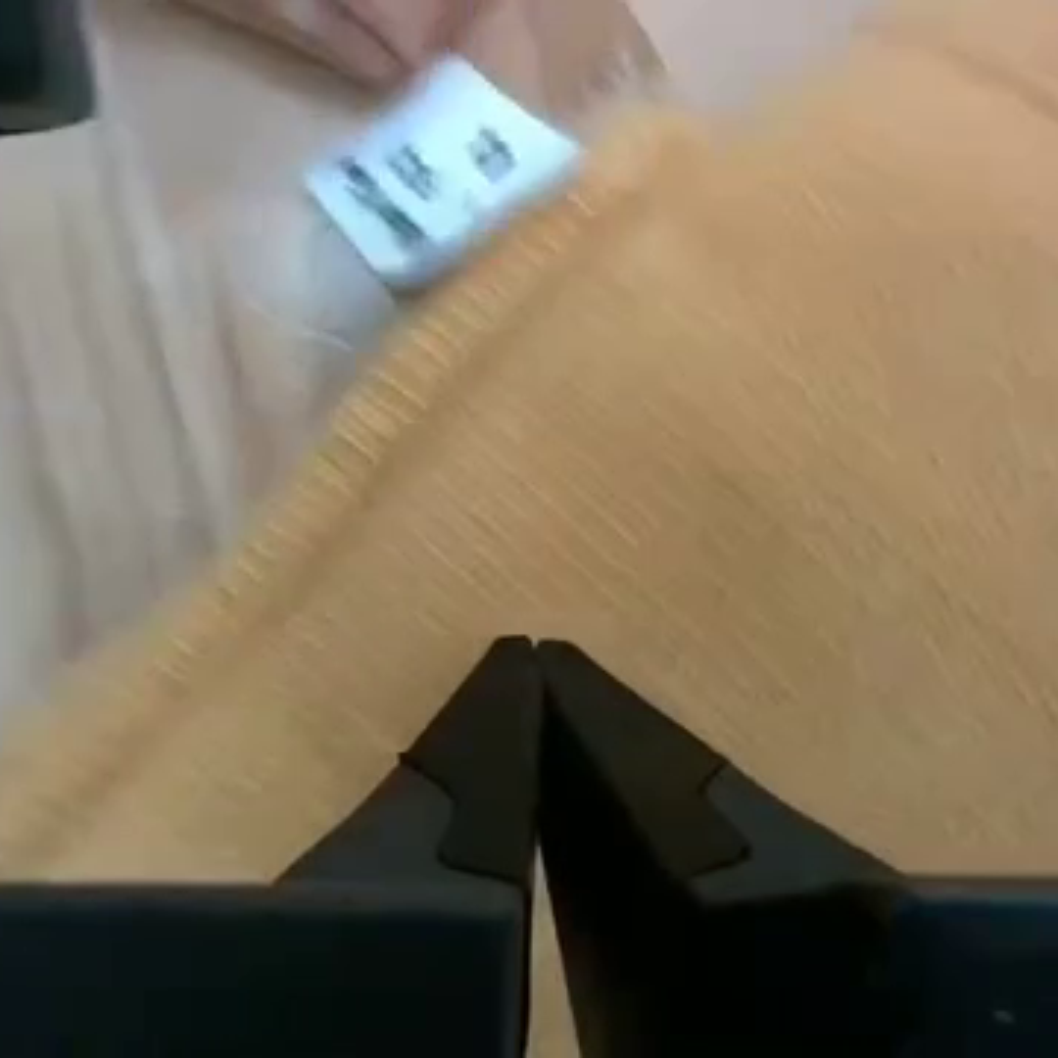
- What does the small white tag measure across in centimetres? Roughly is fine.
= 4
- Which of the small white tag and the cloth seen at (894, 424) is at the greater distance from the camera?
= small white tag
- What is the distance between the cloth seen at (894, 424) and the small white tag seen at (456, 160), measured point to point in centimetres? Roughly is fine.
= 8
